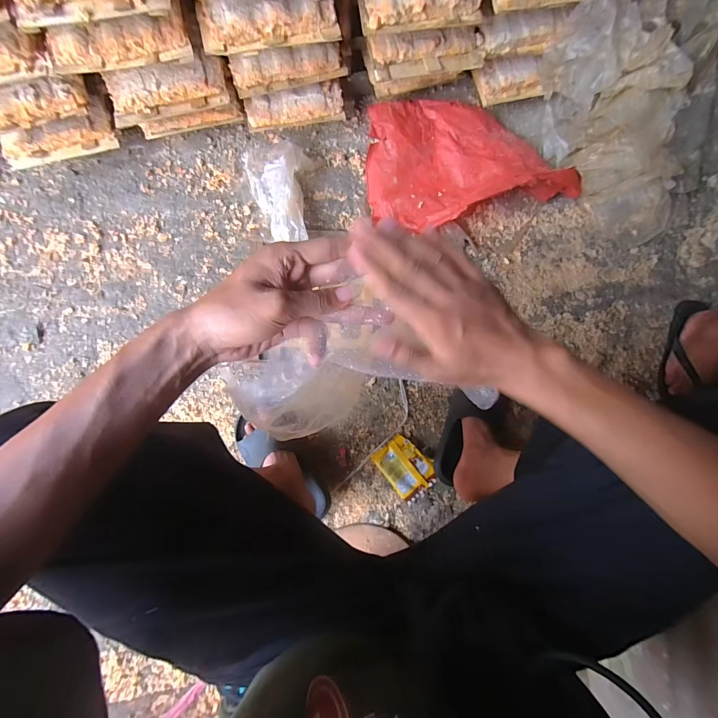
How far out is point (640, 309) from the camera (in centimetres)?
81.6

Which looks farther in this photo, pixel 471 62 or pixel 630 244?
pixel 630 244

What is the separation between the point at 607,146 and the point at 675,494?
83.7cm

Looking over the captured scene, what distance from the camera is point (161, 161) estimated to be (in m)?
0.785

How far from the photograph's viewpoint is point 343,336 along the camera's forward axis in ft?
0.872

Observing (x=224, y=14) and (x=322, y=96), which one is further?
(x=322, y=96)

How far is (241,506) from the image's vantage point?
0.410 m

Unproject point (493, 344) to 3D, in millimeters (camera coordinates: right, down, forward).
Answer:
(111, -12, 270)

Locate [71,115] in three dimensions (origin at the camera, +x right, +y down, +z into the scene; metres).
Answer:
(-0.553, -0.469, 0.631)

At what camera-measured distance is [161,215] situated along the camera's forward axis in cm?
76.4

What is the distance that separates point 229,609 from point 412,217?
2.614 feet

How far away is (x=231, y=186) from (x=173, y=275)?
25.2 cm

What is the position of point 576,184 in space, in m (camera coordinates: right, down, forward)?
(0.510, -0.409, 0.768)

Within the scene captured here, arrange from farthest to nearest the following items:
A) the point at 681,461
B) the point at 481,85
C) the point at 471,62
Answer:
the point at 481,85 → the point at 471,62 → the point at 681,461

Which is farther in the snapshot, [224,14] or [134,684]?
[134,684]

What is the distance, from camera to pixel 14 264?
747 mm

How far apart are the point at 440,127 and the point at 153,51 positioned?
0.588 meters

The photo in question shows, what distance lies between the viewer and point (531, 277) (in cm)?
79.8

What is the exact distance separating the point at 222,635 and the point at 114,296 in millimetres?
724

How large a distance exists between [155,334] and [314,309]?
11.7cm

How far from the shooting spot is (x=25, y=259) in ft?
2.459

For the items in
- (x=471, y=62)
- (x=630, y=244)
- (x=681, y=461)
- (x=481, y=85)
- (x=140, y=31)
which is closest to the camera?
(x=681, y=461)

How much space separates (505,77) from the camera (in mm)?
726
